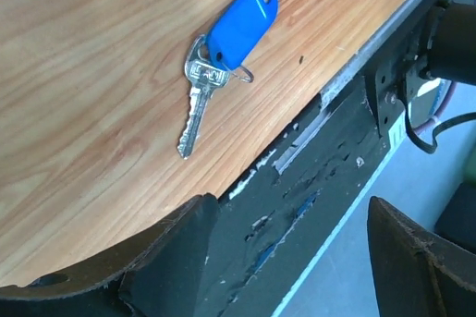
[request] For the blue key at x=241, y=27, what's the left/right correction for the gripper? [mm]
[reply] left: 20 millimeters
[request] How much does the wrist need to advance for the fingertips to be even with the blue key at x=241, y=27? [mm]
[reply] 74 millimeters
